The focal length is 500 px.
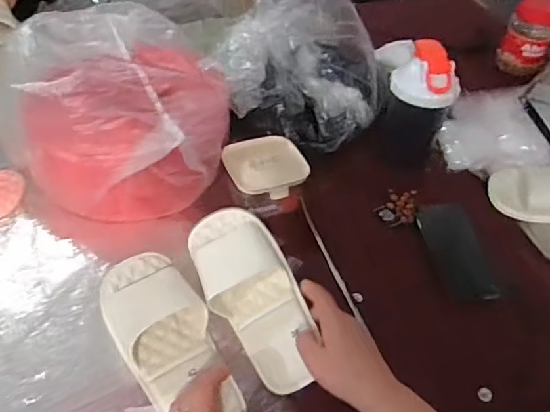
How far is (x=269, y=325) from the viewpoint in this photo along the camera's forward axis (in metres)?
0.581

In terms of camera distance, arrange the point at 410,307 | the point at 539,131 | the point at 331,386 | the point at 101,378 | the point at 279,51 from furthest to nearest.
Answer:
the point at 539,131 → the point at 279,51 → the point at 410,307 → the point at 101,378 → the point at 331,386

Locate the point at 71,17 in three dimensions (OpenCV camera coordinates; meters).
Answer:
(-0.328, -0.304, 0.813)

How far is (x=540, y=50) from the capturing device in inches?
44.42

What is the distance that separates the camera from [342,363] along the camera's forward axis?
489 millimetres

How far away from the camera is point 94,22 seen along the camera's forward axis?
82.0cm

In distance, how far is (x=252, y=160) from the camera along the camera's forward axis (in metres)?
0.732

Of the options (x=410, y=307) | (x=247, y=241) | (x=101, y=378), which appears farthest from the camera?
(x=410, y=307)

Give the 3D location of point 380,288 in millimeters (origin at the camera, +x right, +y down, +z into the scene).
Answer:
(157, 123, 751)

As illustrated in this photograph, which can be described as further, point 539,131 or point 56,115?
point 539,131

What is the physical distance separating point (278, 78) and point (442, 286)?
430mm

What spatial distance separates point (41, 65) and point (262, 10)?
36.9 cm

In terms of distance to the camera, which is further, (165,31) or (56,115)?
(165,31)

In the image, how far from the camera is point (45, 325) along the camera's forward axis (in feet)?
1.834

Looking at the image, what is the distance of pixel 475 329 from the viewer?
2.169ft

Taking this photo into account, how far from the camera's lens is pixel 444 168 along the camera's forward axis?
0.865m

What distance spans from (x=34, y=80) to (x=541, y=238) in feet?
2.533

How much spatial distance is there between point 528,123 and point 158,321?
0.787 metres

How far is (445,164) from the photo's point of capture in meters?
0.874

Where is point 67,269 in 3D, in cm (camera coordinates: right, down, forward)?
(-25.5, 7.8, 62.0)

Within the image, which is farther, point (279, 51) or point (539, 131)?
point (539, 131)

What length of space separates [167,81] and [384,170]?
393 millimetres

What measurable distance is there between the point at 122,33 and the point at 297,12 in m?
0.284
